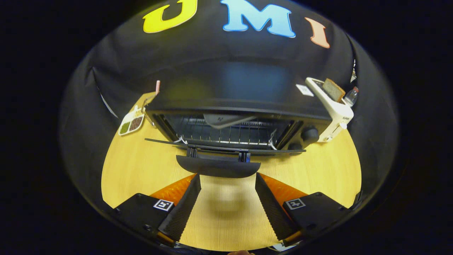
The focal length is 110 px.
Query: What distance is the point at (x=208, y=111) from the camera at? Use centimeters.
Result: 14 centimeters
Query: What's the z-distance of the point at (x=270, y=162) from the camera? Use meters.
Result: 0.28 meters
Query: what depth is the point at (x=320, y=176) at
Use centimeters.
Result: 23 centimeters
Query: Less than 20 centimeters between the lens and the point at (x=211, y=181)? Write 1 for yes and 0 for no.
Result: 0
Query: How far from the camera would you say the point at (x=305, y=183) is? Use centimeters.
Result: 22 centimeters
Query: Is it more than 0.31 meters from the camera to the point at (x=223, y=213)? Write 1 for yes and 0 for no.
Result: 0
